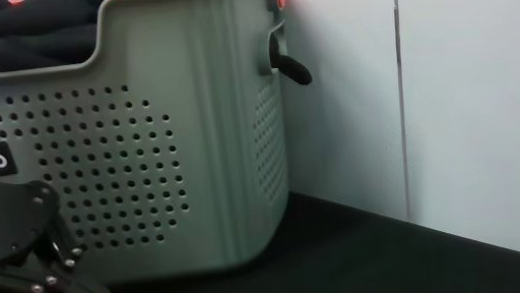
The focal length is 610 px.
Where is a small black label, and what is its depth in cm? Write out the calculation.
Location: (4, 162)
Edge pixels: (6, 142), (6, 175)
Span in the image = 175 - 142 = 33 px
True span ≈ 2.1 cm
Depth = focal length · true span / span in the image = 610 · 2.1 / 33 = 38.8 cm
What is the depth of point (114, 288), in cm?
43.1
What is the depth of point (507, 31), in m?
0.390
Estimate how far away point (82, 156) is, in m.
0.390
